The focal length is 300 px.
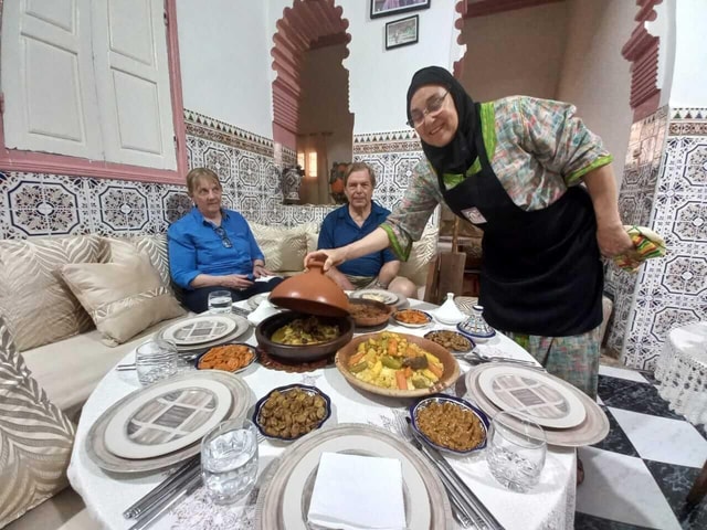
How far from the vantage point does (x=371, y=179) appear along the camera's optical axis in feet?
6.80

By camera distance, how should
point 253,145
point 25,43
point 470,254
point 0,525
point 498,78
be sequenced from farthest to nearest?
1. point 498,78
2. point 470,254
3. point 253,145
4. point 25,43
5. point 0,525

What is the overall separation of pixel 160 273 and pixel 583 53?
5.07 m

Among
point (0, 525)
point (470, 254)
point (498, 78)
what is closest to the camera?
point (0, 525)

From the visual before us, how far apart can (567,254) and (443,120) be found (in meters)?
0.67

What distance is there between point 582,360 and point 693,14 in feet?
7.60

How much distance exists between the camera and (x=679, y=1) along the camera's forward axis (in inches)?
70.7

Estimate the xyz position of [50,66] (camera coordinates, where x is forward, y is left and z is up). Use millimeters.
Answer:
(1561, 1603, 1048)

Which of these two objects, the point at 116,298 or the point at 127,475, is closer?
the point at 127,475

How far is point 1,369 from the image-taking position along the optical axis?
67 cm

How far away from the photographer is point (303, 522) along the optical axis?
0.42 metres

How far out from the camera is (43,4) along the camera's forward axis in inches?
60.5

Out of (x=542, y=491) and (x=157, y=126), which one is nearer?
(x=542, y=491)

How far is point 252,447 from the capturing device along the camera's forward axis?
524mm

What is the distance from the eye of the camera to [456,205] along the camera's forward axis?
114cm

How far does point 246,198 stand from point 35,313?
1.81 m

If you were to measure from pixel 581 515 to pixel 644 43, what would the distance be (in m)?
2.91

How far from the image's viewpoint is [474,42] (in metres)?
4.85

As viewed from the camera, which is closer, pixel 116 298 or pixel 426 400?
pixel 426 400

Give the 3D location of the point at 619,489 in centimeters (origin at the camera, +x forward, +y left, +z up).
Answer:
(127, -114, -97)

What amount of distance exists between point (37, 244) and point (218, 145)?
1486 mm

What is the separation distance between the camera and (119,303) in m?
1.50

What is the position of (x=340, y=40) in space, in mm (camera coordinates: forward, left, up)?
(5348, 230, 4072)
